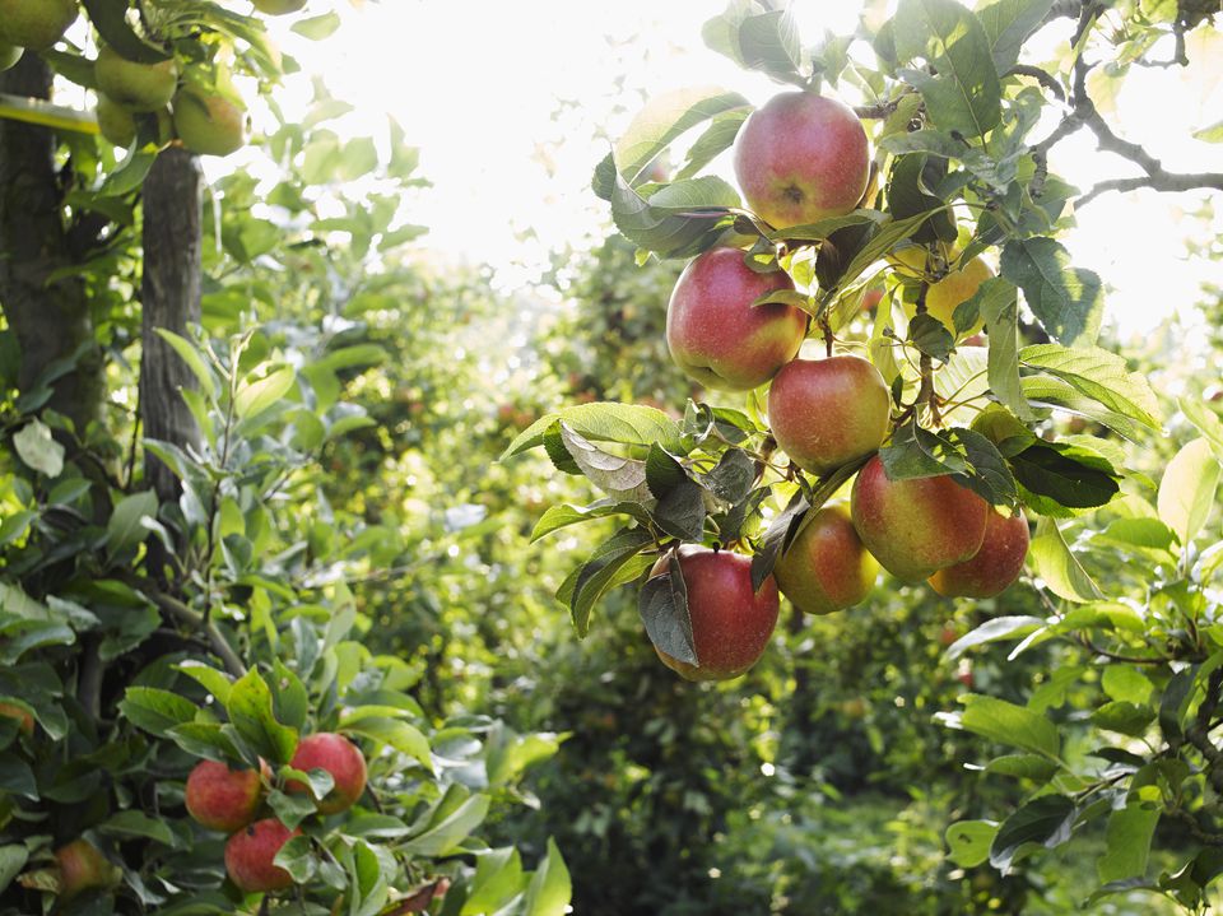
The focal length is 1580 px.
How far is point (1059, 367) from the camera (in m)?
0.852
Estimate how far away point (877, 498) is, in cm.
85.2
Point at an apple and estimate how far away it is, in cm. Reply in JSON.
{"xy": [730, 322], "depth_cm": 86.3}
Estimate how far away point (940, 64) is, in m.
0.811
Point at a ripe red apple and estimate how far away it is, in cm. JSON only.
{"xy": [801, 159], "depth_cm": 83.5}
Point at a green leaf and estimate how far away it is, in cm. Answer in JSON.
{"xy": [1098, 379], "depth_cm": 84.0}
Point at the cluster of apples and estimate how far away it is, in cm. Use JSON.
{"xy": [821, 408], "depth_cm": 83.8}
